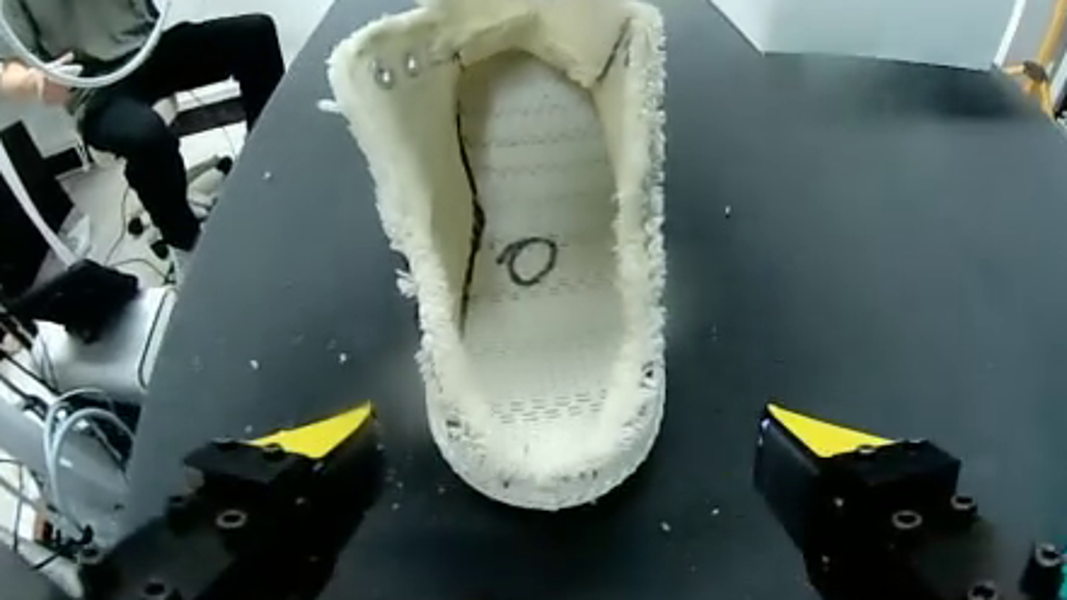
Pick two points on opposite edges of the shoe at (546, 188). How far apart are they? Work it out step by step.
Physical size ≈ 8.3 cm
Edges: (373, 188), (661, 188)
Size in pixels = 661 - 373 = 288 px
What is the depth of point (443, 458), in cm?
15.5
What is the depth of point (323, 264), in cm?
20.8
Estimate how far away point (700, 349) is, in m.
0.184
